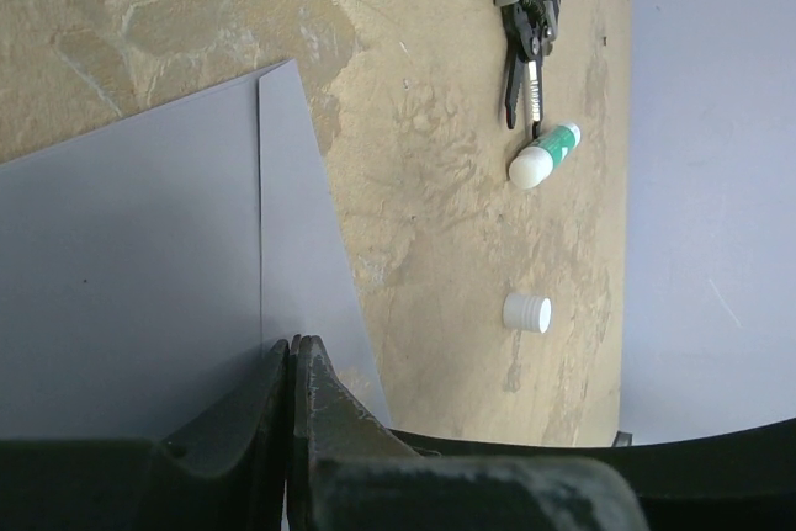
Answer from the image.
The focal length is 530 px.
### how far ahead of the gripper tips is the glue stick @ column 544, row 158 along its axis
A: 14 cm B: 10 cm
A

### Can you tell how far the loose cap @ column 527, row 313 is from the camera?
A: 44 cm B: 29 cm
B

### Checking alignment with the envelope @ column 102, row 240: does the arm go left or right?
A: left B: right
A

### What's the z-distance of the envelope @ column 102, row 240 from the camera?
A: 2 cm B: 11 cm C: 6 cm D: 4 cm
B

### Q: lateral offset of the glue stick @ column 544, row 158 from the end effector's fingertips.
A: 12 cm to the right B: 12 cm to the left
A

### My fingers vs the loose cap @ column 527, row 313: how far apart, left to right?
A: 12 cm to the left B: 12 cm to the right
B

